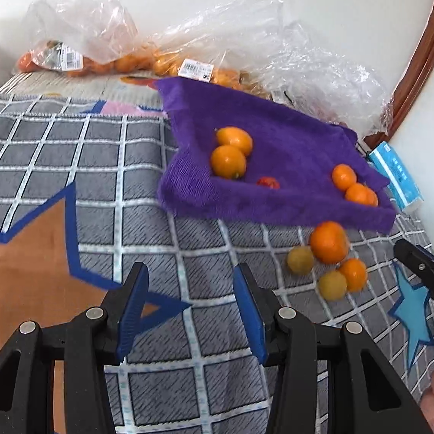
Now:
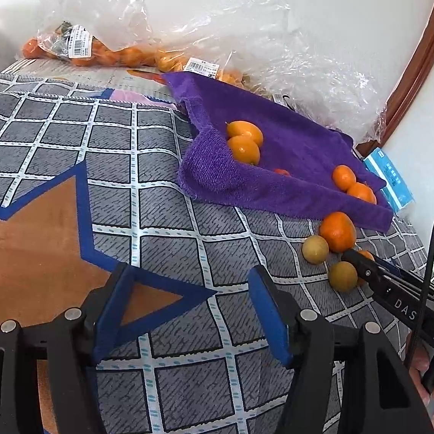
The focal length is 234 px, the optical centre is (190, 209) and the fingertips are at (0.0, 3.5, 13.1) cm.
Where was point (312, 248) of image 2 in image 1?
[297, 259]
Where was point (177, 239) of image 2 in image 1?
[157, 255]
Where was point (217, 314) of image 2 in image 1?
[190, 326]
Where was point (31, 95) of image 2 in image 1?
[26, 115]
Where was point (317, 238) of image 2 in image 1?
[304, 249]
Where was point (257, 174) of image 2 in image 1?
[235, 189]
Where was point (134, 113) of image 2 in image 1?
[123, 126]
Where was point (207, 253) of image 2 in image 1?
[185, 267]
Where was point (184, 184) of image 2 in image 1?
[164, 201]
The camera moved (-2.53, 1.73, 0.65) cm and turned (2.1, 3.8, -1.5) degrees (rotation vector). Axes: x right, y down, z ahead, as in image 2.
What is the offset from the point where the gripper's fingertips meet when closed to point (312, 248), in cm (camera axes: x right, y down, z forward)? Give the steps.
In image 1: (297, 259)
Lens distortion: too large to triangulate
Estimated depth: about 16.6 cm
Right of the camera: about 9.7 cm
Down from the camera: about 3.1 cm
From the fingertips = (right, down, depth) - fingertips = (9.7, 3.1, 16.6) - (0.0, 3.5, 13.1) = (9.7, -0.4, 3.5) cm
Would the fingertips close on that exact spot? no
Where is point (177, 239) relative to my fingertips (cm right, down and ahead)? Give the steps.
In image 1: (157, 255)
Lens distortion: small
Without the rotation = (157, 255) rotated by (-2.1, -3.8, 1.5) degrees = (139, 263)
Disparity in x = 139 - 177 = -38 px
Pixels from centre = 139 - 190 = -51 px
Depth = (focal length * move right - pixels from centre * move ahead) / disparity = (234 * (-2.53) - (-51) * 0.65) / (-38) = (-592.02 - (-33.15)) / (-38) = -558.87 / (-38) = 14.7 cm
Right of the camera = (x - centre x) * depth / focal length = (177 - 190) * 14.7 / 234 = -0.8 cm
Down from the camera = (y - centre y) * depth / focal length = (239 - 209) * 14.7 / 234 = 1.9 cm
From the fingertips = (right, down, depth) - fingertips = (-0.8, 1.9, 14.7) - (0.0, 3.5, 13.1) = (-0.8, -1.6, 1.6) cm
Would the fingertips close on that exact spot? no
